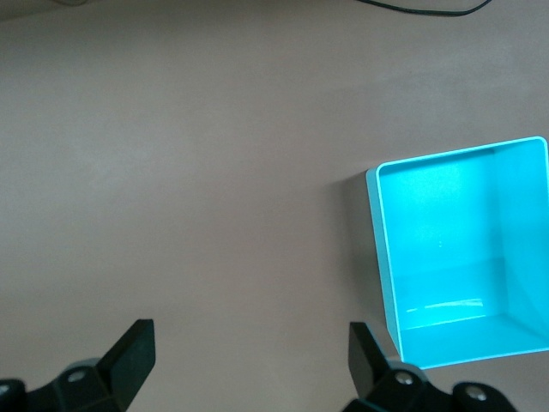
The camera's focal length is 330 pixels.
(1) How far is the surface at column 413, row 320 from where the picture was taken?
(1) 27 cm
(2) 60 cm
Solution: (2) 60 cm
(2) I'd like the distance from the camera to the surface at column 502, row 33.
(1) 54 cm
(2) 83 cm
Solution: (1) 54 cm
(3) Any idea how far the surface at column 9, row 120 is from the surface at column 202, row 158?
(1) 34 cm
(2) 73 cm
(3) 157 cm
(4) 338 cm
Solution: (1) 34 cm
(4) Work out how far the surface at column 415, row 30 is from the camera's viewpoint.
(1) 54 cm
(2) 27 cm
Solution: (1) 54 cm
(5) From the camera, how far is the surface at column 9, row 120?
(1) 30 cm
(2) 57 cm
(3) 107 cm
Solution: (2) 57 cm
